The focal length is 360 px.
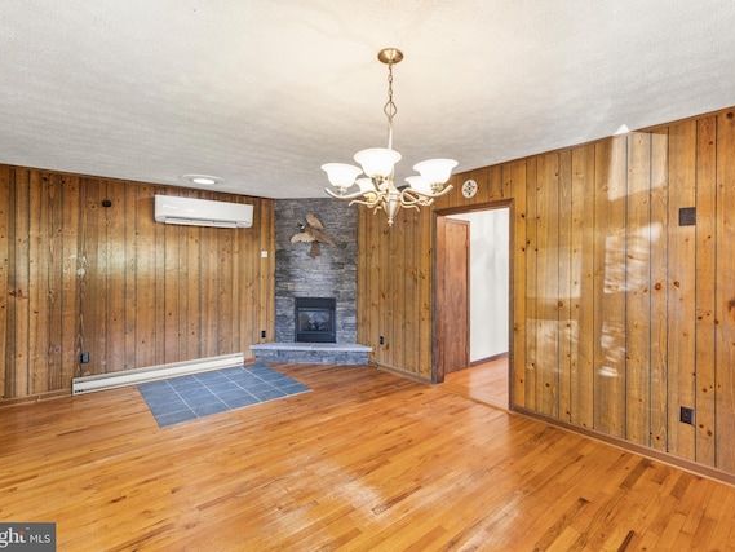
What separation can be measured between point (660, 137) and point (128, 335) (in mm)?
5596

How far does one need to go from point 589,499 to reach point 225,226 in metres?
4.78

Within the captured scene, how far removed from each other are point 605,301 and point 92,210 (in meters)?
5.30

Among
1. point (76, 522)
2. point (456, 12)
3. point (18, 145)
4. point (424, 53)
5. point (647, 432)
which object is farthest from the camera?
point (18, 145)

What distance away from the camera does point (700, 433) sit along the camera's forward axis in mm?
2345

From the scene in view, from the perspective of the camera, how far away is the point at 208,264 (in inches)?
194

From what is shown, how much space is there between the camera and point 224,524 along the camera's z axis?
1981mm

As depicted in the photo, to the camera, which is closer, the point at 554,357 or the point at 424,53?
the point at 424,53

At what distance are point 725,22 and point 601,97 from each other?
679 millimetres

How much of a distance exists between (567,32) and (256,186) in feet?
12.6

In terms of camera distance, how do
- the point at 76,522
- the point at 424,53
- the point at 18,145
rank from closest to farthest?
1. the point at 424,53
2. the point at 76,522
3. the point at 18,145

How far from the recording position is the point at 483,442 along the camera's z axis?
9.31 ft

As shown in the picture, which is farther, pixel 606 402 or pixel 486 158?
pixel 486 158

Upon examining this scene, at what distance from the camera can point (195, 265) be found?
4836mm

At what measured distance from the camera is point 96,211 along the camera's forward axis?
4185mm

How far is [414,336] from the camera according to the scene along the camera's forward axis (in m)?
4.47

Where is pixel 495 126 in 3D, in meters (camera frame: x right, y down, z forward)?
(0.93, -1.09, 2.54)

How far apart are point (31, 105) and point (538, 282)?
13.0 ft

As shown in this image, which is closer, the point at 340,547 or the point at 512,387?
the point at 340,547

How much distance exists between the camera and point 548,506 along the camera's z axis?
6.75 ft

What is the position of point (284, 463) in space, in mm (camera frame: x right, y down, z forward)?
(-588, 1343, 2574)

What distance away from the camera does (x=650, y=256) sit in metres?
2.54

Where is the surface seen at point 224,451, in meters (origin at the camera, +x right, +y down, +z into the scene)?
(-1.09, 1.34, 2.75)
